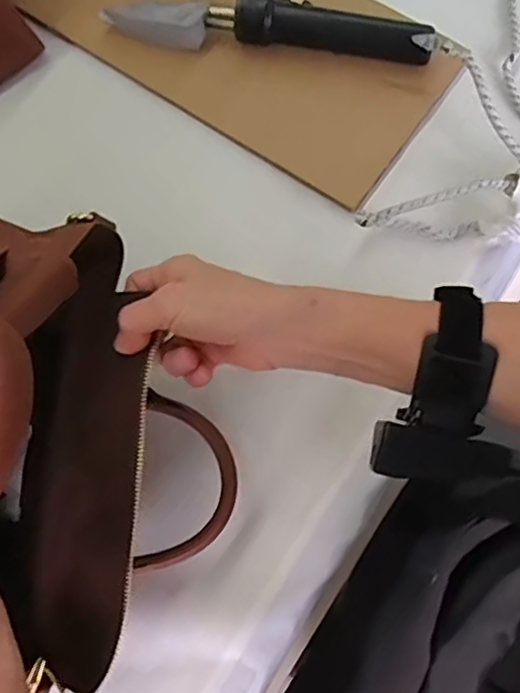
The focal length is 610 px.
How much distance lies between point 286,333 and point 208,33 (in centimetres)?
33.5

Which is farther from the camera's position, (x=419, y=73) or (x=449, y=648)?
(x=419, y=73)

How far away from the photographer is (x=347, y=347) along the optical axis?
1.040 ft

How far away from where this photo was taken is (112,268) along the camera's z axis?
1.266 ft

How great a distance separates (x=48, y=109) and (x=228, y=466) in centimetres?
35.7

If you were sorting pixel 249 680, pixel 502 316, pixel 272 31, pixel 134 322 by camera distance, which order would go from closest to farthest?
pixel 502 316 → pixel 134 322 → pixel 249 680 → pixel 272 31

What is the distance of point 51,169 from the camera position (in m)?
0.54

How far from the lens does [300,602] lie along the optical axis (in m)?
0.40

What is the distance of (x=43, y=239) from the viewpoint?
366mm

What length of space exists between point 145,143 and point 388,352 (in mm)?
328

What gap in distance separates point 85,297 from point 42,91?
0.888ft

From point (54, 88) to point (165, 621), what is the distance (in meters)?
0.44

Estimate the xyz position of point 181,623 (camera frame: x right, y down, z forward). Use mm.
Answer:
(-50, 176, 386)

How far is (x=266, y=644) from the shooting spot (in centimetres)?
38.8

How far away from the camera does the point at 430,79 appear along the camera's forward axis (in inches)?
20.42

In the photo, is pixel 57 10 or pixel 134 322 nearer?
pixel 134 322

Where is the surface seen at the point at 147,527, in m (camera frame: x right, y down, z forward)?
(-0.074, 0.120, 0.408)

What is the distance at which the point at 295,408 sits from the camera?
0.43 meters

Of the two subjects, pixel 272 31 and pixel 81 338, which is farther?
pixel 272 31

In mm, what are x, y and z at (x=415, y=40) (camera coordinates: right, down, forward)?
(126, -248, 495)

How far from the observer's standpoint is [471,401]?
0.971 feet

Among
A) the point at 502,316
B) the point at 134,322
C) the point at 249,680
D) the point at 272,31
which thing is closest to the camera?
the point at 502,316

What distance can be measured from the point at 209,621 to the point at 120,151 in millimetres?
382
